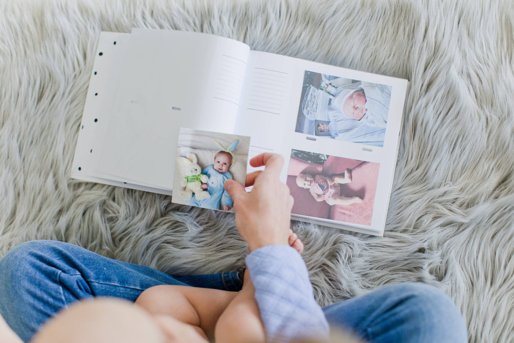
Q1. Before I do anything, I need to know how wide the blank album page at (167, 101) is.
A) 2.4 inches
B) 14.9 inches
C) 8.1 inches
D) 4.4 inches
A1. C) 8.1 inches

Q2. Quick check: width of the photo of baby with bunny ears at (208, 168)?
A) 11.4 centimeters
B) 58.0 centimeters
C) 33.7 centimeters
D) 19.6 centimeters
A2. A) 11.4 centimeters

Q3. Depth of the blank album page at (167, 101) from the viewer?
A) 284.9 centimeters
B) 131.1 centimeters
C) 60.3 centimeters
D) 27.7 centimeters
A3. C) 60.3 centimeters

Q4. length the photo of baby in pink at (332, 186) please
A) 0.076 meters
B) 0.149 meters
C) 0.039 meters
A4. B) 0.149 meters

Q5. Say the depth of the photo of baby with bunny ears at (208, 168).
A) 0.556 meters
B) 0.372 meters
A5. A) 0.556 meters

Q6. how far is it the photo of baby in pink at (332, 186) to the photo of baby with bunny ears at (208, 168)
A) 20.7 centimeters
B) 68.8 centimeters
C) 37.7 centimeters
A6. A) 20.7 centimeters

